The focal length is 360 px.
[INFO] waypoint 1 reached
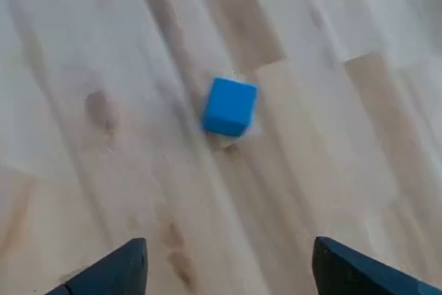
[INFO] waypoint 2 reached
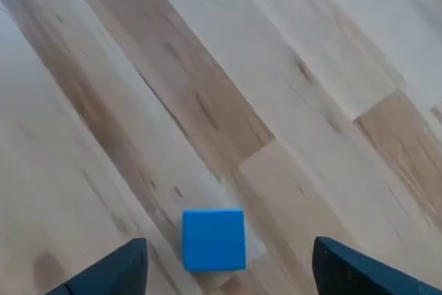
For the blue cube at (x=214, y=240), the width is 3.2 centimetres.
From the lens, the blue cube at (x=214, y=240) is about 17.5 centimetres away.
